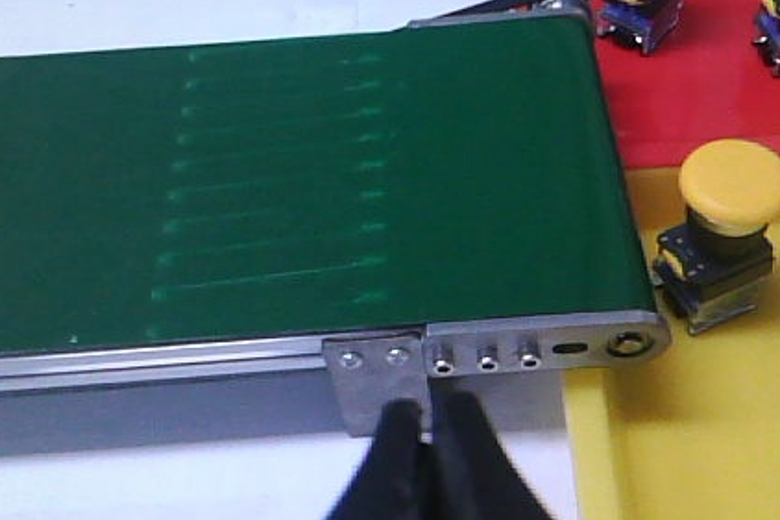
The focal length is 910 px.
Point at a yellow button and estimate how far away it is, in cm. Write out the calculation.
Pixel: (734, 180)
Opposite edges: (701, 148), (772, 219)
Apparent size = sqrt((772 - 701)^2 + (219 - 148)^2) = 100 px
Real size ≈ 3.5 cm
Depth = focal length * real size / apparent size = 910 * 3.5 / 100 = 31.9 cm
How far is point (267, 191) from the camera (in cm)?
33.6
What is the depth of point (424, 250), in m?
0.31
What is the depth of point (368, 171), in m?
0.34
